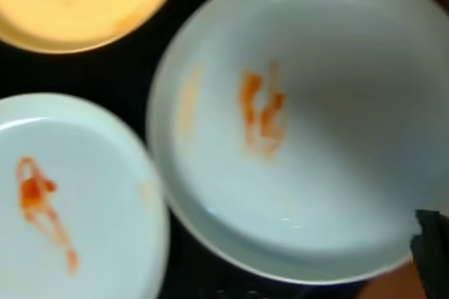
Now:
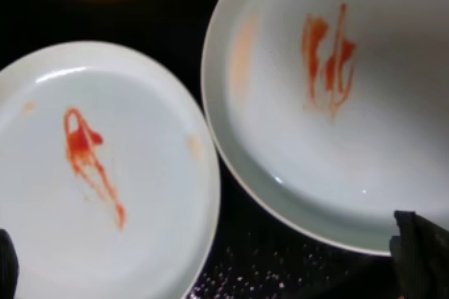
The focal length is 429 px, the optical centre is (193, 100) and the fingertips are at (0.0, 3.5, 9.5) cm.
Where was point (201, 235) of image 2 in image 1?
[150, 276]
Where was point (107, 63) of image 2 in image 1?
[61, 114]
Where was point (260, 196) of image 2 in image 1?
[205, 236]
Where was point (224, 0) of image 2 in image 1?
[171, 57]
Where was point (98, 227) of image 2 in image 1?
[49, 272]
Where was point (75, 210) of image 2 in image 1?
[27, 257]
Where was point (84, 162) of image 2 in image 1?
[37, 210]
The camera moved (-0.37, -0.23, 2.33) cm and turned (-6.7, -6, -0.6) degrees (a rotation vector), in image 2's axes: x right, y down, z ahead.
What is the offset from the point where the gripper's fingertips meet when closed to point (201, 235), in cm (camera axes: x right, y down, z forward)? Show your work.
Same point in image 1: (150, 276)
Lens distortion: small
With the camera's turn undone = (150, 276) rotated by (6.7, 6, 0.6) degrees = (194, 219)
Parallax in y = 219 - 235 = -16 px
Pixels from centre = 219 - 100 = 119 px
Depth = (focal length * move down - pixels from centre * move ahead) / parallax = (429 * (-0.23) - 119 * 2.33) / (-16) = (-98.67 - 277.27) / (-16) = -375.94 / (-16) = 23.5 cm
Right of the camera = (x - centre x) * depth / focal length = (201 - 193) * 23.5 / 429 = 0.4 cm
Down from the camera = (y - centre y) * depth / focal length = (235 - 100) * 23.5 / 429 = 7.4 cm
From the fingertips = (right, down, depth) - fingertips = (0.4, 7.4, 23.5) - (0.0, 3.5, 9.5) = (0.4, 3.9, 14.0) cm
Between the fingers? no
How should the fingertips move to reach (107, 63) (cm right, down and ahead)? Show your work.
Same point in image 1: (61, 114)
Lens distortion: small
With the camera's turn undone = (61, 114) rotated by (6.7, 6, 0.6) degrees = (109, 63)
Parallax in x = 109 - 107 = 2 px, too small to triangulate
Depth ~ 26.8 cm
Right of the camera = (x - centre x) * depth / focal length = (107 - 193) * 26.8 / 429 = -5.4 cm
Down from the camera = (y - centre y) * depth / focal length = (63 - 100) * 26.8 / 429 = -2.3 cm
From the fingertips = (right, down, depth) - fingertips = (-5.4, -2.3, 26.8) - (0.0, 3.5, 9.5) = (-5.4, -5.8, 17.3) cm
Between the fingers? no
